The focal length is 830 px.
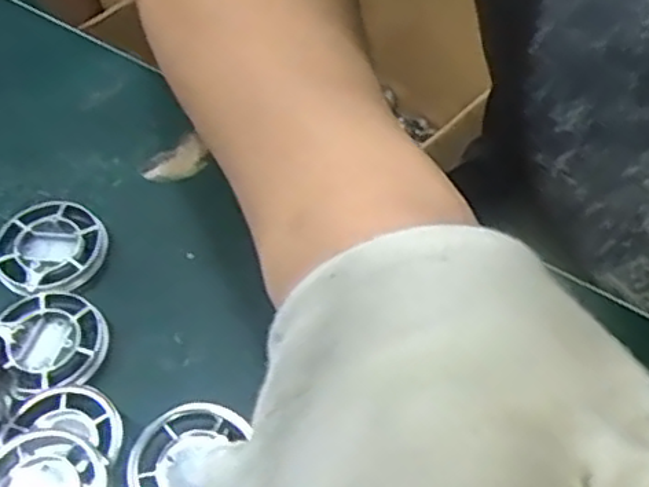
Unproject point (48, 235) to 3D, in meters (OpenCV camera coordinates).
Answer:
(-0.101, -0.003, 0.303)

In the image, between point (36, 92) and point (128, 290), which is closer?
point (128, 290)

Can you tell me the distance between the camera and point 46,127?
13.59 inches

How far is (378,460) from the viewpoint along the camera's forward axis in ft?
0.437

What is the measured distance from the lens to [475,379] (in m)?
0.136

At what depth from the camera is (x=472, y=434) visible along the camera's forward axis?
130 mm

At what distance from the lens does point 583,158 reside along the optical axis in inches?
12.33

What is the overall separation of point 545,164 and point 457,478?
222 mm

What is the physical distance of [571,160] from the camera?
315mm

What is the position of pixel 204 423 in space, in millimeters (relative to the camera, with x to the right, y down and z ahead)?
(-37, 56, 258)

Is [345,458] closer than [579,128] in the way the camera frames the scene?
Yes

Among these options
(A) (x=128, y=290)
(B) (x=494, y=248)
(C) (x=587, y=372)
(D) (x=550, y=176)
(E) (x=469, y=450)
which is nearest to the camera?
(E) (x=469, y=450)

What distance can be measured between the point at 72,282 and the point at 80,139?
0.080 metres

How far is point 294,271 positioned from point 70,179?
97mm

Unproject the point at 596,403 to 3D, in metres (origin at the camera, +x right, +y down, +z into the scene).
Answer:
(0.048, 0.029, 0.147)

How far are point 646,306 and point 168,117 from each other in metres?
0.214

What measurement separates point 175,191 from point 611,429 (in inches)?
8.56

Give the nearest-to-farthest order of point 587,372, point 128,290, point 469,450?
1. point 469,450
2. point 587,372
3. point 128,290

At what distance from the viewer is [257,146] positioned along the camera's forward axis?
13.03 inches

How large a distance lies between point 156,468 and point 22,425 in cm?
4.6

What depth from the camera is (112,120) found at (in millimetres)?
348

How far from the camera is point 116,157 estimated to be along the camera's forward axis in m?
0.332

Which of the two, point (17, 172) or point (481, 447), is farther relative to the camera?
point (17, 172)
